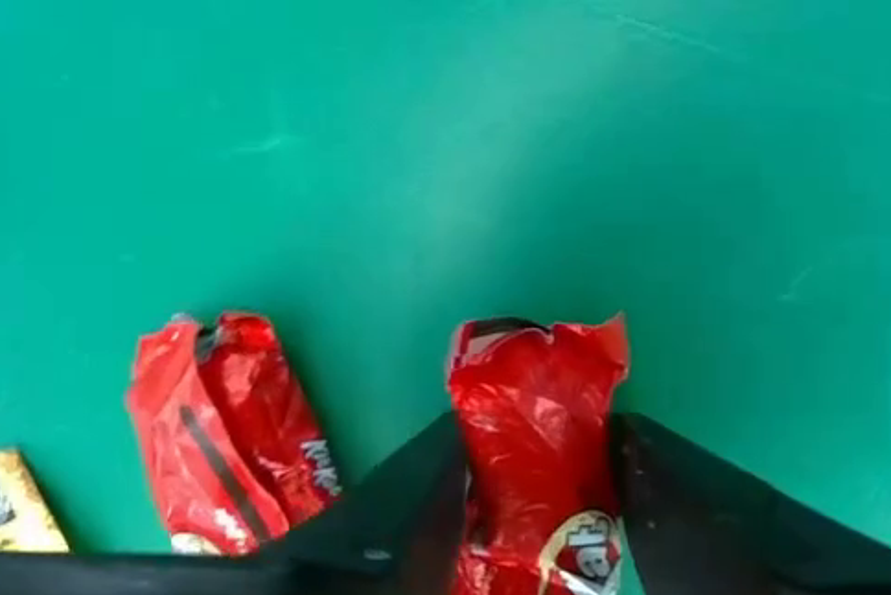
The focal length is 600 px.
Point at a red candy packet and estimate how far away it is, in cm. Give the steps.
Location: (242, 476)
Edges: (146, 466), (302, 395)
Size in the image = √((302 − 146)² + (466 − 395)²) = 171 px
Actual size ≈ 2.8 cm
Distance from the camera = focal length × actual size ÷ size in the image = 600 × 2.8 ÷ 171 = 9.8 cm
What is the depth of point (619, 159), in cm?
9.5
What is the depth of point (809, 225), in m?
0.093
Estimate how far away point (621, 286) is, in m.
0.099
